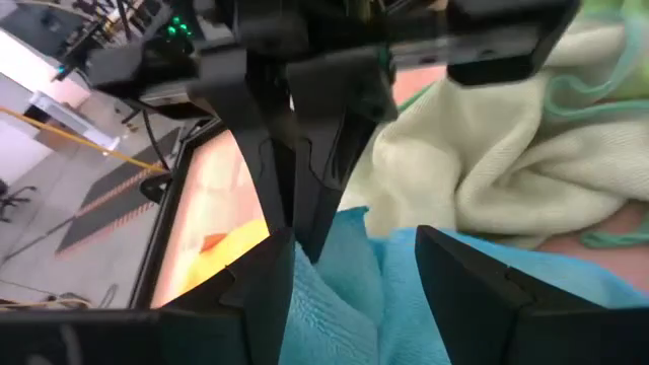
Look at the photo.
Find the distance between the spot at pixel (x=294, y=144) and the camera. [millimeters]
Approx. 138 mm.
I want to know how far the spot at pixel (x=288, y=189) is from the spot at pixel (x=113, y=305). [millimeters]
Approx. 2503 mm.
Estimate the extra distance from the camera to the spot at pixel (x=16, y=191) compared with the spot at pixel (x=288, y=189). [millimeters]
Approx. 5007 mm.
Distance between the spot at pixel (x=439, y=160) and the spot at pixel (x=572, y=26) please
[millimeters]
Approx. 119 mm.
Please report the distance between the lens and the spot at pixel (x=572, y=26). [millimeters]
Approx. 213 mm.
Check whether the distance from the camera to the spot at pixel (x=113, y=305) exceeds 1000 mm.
Yes.
